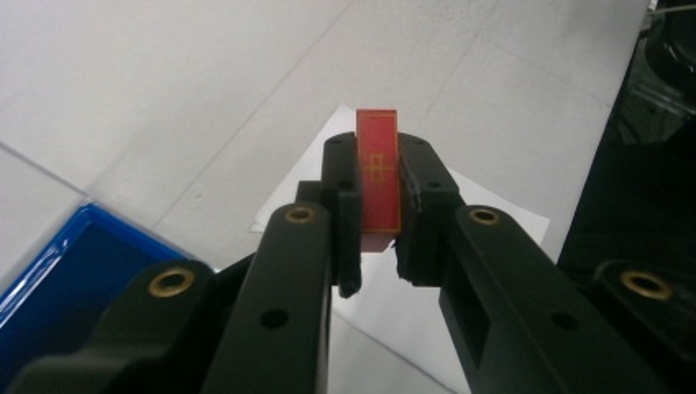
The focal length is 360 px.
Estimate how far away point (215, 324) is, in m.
0.065
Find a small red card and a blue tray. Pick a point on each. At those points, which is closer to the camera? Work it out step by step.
Small red card: pixel (378, 171), depth ≈ 10.3 cm
Blue tray: pixel (61, 284), depth ≈ 16.4 cm
Depths: 10.3 < 16.4
Closer to the camera: small red card
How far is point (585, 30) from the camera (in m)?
0.276
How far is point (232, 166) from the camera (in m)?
0.208
